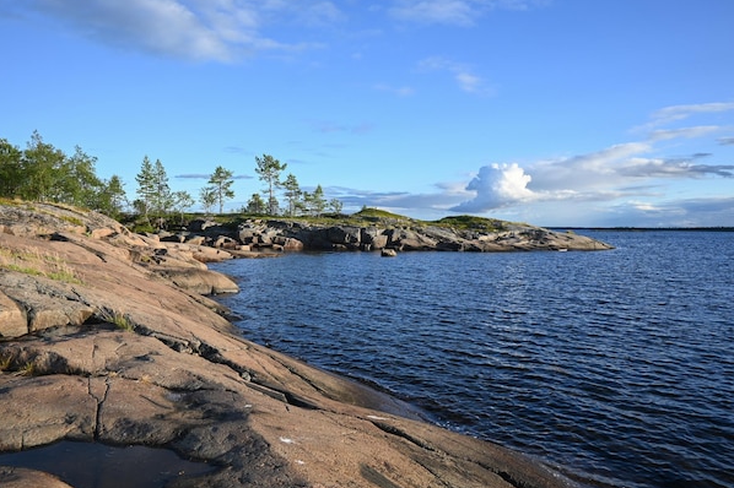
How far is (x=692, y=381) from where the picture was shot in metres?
21.3

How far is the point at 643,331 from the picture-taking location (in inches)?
1223

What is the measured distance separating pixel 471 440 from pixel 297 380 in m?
6.41

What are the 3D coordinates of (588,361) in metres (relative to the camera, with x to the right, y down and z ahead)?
(11.95, 6.34, 24.67)

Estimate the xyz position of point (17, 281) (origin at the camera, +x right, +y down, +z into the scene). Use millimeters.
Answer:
(-11932, 1291, 15872)

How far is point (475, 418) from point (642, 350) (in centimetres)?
1493

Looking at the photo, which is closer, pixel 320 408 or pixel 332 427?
pixel 332 427

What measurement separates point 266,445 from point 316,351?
58.6ft

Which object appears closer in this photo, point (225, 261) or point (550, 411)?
point (550, 411)

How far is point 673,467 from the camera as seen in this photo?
14.2m

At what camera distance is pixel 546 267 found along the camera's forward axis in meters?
77.2

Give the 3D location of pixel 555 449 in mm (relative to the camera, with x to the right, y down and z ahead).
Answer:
(6308, 6891, 15304)

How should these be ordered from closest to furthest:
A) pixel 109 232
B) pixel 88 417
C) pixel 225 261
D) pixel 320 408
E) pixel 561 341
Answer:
pixel 88 417 → pixel 320 408 → pixel 561 341 → pixel 109 232 → pixel 225 261

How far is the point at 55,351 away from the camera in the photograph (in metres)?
11.8

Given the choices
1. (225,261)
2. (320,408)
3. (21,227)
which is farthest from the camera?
(225,261)

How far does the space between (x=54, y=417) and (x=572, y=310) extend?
3817 centimetres

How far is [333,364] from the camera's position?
2383 cm

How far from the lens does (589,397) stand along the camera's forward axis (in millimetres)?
19615

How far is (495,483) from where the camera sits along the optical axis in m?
10.9

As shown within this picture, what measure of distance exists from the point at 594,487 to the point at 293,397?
9010 mm

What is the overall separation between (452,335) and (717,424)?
14920 millimetres

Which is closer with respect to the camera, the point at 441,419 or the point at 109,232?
the point at 441,419

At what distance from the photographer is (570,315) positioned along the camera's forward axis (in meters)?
36.8
